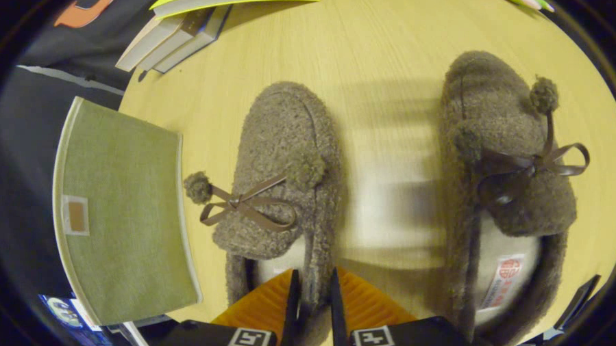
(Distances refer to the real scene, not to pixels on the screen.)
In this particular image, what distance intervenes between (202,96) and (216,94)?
0.110ft

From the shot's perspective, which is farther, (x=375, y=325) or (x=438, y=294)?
(x=438, y=294)

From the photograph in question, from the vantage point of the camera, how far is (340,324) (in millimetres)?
72

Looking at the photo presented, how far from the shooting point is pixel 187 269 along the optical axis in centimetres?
22.7

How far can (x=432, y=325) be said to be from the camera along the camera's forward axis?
2.17 inches

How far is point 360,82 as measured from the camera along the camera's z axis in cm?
18.6

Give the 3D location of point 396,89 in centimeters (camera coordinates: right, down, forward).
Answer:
(7.5, -8.4, 17.0)

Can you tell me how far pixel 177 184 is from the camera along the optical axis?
252 millimetres

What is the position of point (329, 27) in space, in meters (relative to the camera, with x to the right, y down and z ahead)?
(0.024, -0.199, 0.212)

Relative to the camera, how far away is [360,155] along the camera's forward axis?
6.96 inches

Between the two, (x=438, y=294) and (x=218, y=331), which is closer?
(x=218, y=331)

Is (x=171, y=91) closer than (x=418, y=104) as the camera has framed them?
No

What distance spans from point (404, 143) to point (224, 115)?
0.208m

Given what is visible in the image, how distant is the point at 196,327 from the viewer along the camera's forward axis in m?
0.058

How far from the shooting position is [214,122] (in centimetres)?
26.2

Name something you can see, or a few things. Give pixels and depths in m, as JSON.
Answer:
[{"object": "closed-looking green box", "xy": [123, 206], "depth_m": 0.171}]

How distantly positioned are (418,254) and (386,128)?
11.7 centimetres

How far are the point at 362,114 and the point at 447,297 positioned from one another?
189 mm
